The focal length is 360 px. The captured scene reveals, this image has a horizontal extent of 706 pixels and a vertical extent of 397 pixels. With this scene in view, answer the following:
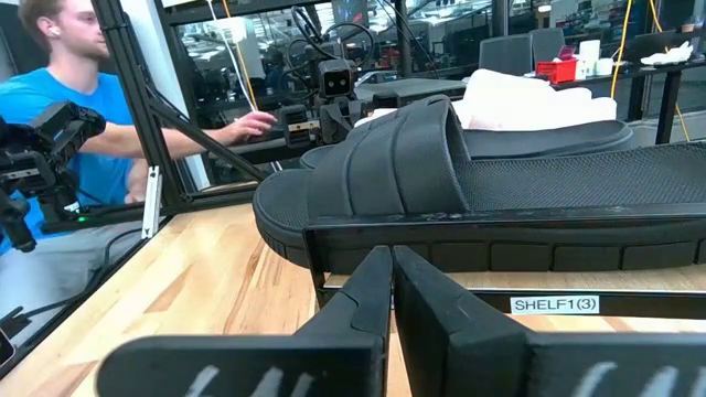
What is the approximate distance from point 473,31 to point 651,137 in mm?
1889

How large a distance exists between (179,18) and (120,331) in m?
3.483

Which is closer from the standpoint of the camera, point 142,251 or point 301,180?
point 301,180

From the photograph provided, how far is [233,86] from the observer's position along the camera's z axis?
11.014 feet

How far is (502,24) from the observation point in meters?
3.329

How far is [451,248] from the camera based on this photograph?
0.156m

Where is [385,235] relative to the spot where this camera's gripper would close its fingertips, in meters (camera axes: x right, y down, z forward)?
(0.001, -0.002, 0.048)

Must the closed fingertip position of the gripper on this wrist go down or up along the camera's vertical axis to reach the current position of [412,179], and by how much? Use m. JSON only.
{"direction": "up", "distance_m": 0.027}

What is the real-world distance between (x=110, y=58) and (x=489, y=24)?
3454mm

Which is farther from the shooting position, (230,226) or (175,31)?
(175,31)

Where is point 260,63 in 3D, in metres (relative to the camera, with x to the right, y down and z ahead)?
(-0.909, -1.241, 3.272)

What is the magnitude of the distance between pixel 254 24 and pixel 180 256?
10.292 feet

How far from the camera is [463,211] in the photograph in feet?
0.496

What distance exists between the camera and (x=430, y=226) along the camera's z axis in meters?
0.150

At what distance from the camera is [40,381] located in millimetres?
343

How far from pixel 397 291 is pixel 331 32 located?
2.100ft

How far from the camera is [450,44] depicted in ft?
11.156

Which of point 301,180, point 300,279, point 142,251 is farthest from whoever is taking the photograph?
point 142,251

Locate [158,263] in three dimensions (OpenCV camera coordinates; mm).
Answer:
(-317, 101, 558)

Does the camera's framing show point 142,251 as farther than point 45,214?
No

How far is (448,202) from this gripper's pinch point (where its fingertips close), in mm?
53

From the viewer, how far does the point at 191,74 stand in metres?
3.320

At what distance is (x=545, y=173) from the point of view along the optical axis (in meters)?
0.196

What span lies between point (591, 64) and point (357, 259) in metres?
2.710

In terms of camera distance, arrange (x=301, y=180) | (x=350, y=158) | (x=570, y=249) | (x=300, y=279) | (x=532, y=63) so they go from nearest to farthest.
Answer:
(x=570, y=249) → (x=350, y=158) → (x=301, y=180) → (x=300, y=279) → (x=532, y=63)

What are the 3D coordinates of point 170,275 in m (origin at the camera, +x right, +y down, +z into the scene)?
(-0.273, 0.110, 0.512)

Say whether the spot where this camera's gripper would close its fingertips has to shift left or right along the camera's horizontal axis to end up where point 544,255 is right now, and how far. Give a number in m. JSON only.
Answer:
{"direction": "right", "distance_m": 0.067}
